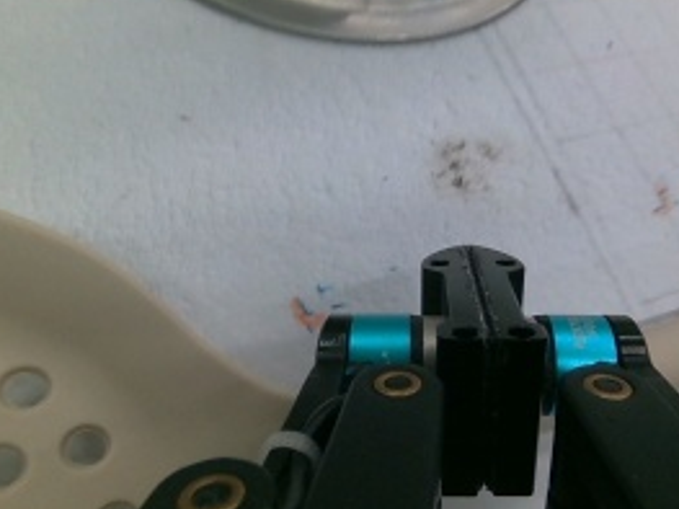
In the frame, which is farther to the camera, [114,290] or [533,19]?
[533,19]

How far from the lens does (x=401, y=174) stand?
0.14 m

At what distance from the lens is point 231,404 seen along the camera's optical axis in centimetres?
9.1

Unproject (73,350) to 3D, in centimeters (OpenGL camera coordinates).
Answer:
(-3.8, -1.4, -8.7)

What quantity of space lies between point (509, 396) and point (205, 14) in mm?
128

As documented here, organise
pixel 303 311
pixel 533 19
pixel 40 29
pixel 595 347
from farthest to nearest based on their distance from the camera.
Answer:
1. pixel 533 19
2. pixel 40 29
3. pixel 303 311
4. pixel 595 347

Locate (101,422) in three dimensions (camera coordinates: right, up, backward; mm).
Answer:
(-35, -25, -87)

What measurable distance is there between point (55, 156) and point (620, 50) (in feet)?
0.51

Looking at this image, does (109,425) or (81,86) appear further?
(81,86)

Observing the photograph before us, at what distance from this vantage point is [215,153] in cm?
13.4

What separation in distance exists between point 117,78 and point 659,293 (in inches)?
5.54

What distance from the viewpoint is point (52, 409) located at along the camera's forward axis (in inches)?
3.36

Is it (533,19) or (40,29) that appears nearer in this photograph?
(40,29)

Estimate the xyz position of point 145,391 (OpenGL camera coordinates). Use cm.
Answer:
(-2.8, -2.0, -8.7)

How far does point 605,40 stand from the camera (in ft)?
0.54

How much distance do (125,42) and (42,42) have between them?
0.059ft

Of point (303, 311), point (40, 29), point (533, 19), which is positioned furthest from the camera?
point (533, 19)

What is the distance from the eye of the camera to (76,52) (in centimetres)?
14.2

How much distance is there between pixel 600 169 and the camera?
0.14 meters

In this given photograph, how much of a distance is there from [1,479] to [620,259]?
13.4 centimetres

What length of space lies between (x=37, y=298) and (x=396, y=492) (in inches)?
2.56

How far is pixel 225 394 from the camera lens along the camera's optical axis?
0.09 m

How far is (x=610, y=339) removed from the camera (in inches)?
2.83
